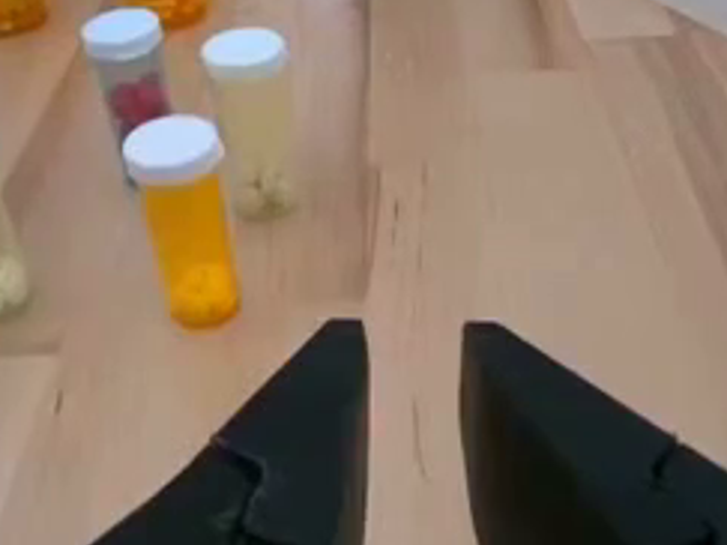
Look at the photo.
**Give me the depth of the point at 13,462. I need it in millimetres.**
Approximately 262 millimetres

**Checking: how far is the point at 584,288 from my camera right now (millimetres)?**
Approximately 302 millimetres

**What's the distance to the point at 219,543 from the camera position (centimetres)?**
Approximately 6.1 centimetres

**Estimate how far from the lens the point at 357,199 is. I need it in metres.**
Approximately 0.344 metres

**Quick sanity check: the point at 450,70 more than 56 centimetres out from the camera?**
No

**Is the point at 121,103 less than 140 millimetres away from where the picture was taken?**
No

